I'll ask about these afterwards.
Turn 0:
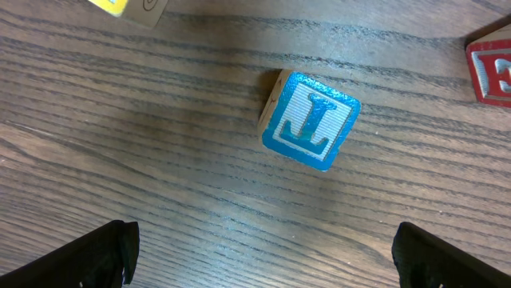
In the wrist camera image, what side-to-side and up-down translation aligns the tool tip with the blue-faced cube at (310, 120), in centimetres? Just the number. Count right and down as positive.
(2.1, -3.8)

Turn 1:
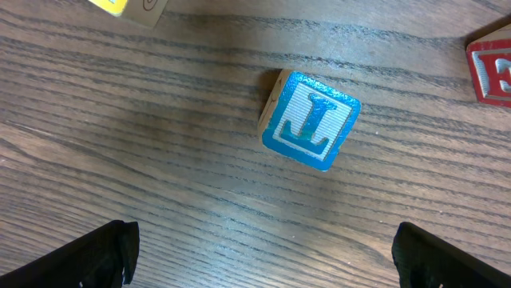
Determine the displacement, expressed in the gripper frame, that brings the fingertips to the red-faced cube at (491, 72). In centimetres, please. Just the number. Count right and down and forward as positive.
(10.1, -5.2, 4.2)

